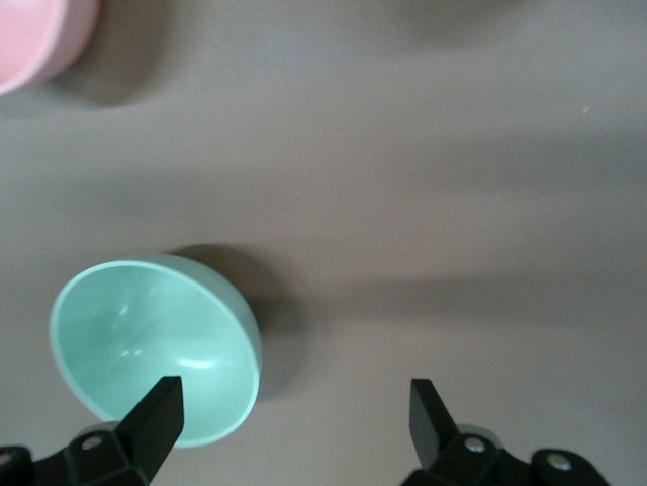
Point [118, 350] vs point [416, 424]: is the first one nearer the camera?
no
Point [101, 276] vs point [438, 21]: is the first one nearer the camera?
no
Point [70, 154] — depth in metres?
Around 0.258 metres.
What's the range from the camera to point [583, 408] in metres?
Depth: 0.273 metres.
